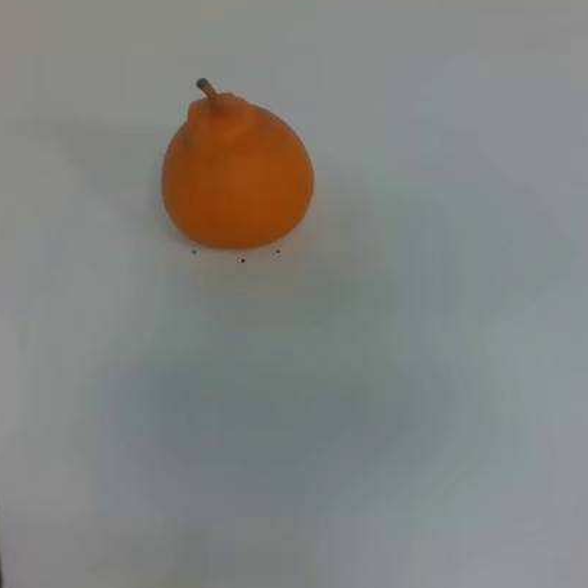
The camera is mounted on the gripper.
Q: open gripper how much for the orange? I need it in centimetres. Just the number.
A: 8.2
Q: What's the camera depth reading for the orange? I need it in centimetres. Just the number.
A: 45.5
